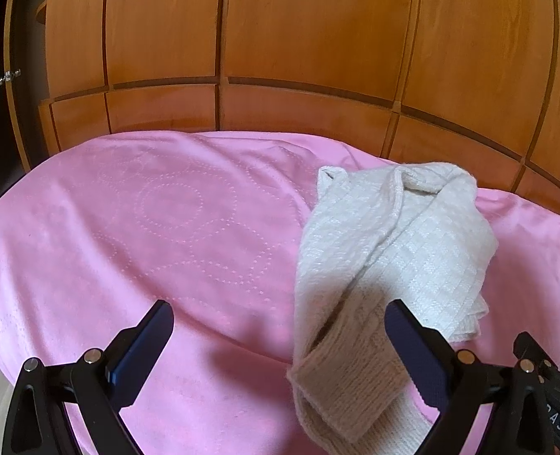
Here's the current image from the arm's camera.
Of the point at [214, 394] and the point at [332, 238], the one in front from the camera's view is the point at [214, 394].
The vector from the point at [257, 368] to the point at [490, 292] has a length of 35.6 cm.
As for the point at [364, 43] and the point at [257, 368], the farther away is the point at [364, 43].
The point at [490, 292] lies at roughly 28.7 cm from the camera.
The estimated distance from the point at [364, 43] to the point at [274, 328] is 55.8 cm.
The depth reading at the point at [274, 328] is 25.3 cm.
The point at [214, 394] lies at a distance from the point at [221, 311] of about 9.4 cm.
